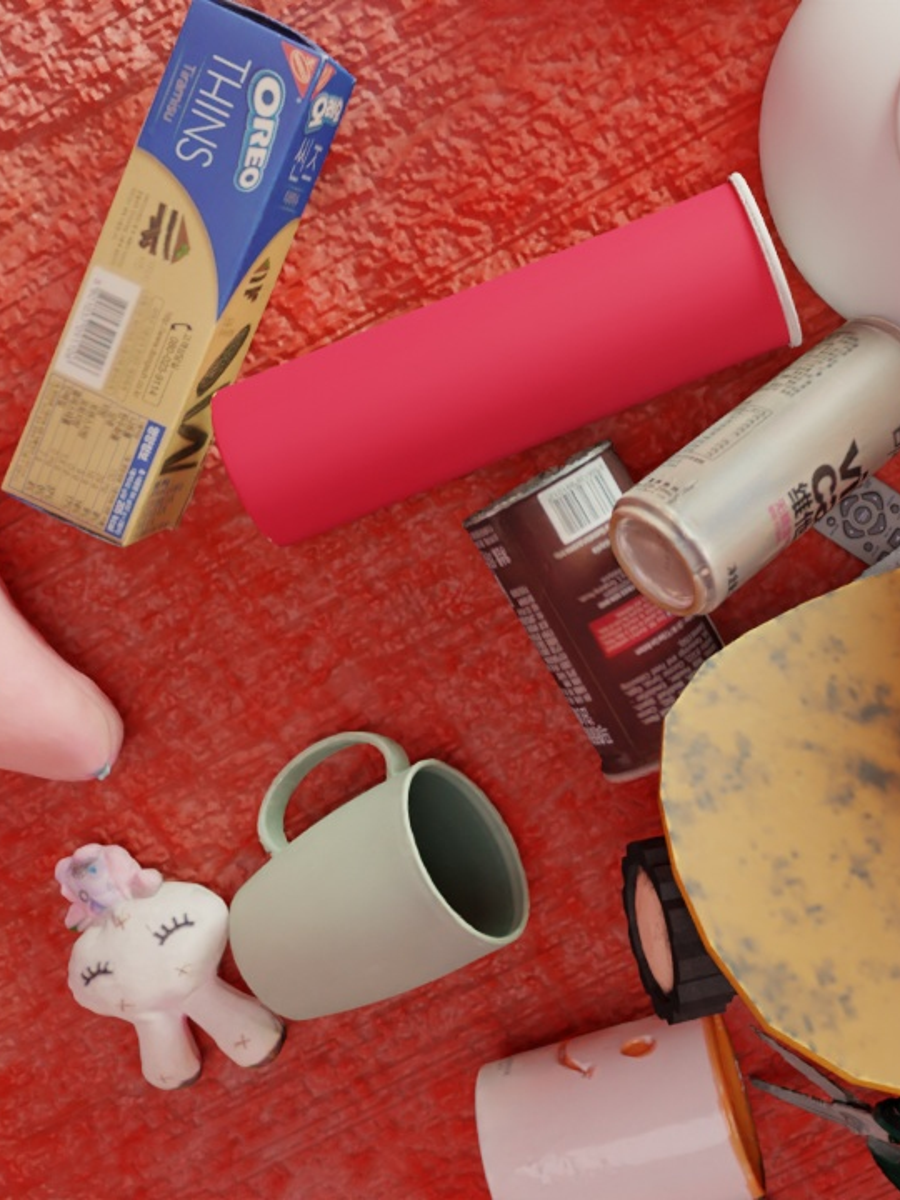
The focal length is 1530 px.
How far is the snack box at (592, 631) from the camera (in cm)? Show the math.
Edges: (501, 496), (655, 768)
Real span across the line of sight ≈ 12.5 cm
Span in pixels = sqrt((655 - 501)^2 + (768 - 496)^2) = 313 px
Distance = focal length * real span / span in pixels = 1530 * 12.5 / 313 = 61.1 cm
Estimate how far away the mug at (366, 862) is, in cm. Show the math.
Edges: (231, 900), (529, 898)
Real span across the line of sight ≈ 12.4 cm
Span in pixels = sqrt((529 - 231)^2 + (900 - 898)^2) = 298 px
Distance = focal length * real span / span in pixels = 1530 * 12.4 / 298 = 63.7 cm
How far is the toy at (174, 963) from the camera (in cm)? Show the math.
Edges: (82, 846), (196, 1078)
Real span across the line of sight ≈ 11.3 cm
Span in pixels = sqrt((196 - 82)^2 + (1078 - 846)^2) = 258 px
Distance = focal length * real span / span in pixels = 1530 * 11.3 / 258 = 67.0 cm
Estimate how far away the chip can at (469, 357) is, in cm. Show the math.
Edges: (227, 475), (777, 253)
Real span across the line of sight ≈ 23.1 cm
Span in pixels = sqrt((777 - 227)^2 + (475 - 253)^2) = 593 px
Distance = focal length * real span / span in pixels = 1530 * 23.1 / 593 = 59.6 cm
